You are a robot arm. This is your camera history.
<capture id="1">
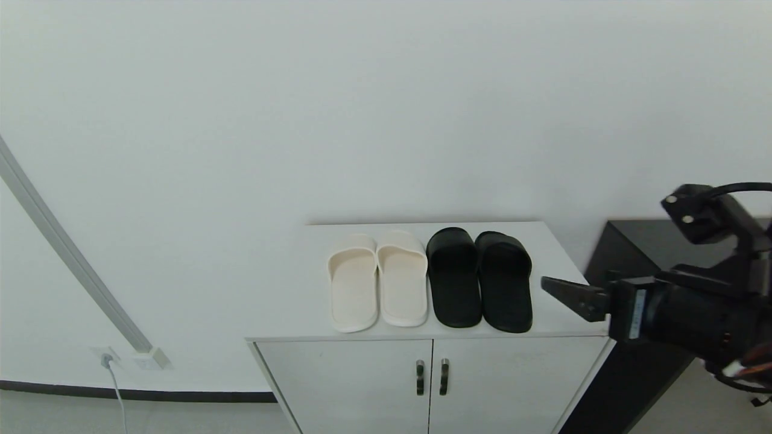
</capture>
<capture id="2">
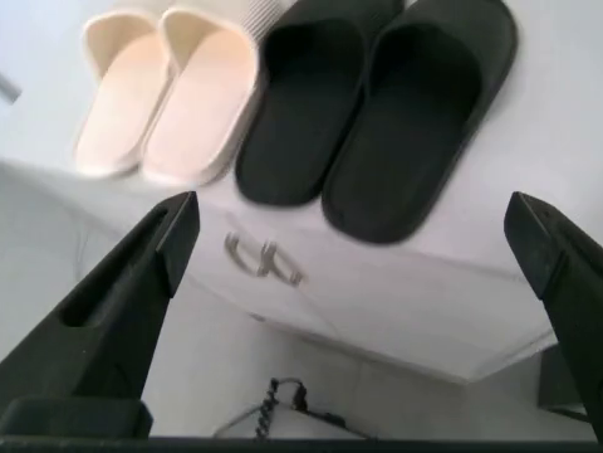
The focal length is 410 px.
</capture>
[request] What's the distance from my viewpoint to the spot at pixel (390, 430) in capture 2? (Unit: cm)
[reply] Approx. 88.8 cm
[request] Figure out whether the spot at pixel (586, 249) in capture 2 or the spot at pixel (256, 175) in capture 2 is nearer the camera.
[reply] The spot at pixel (586, 249) in capture 2
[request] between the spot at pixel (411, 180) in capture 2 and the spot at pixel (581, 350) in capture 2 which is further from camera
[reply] The spot at pixel (411, 180) in capture 2
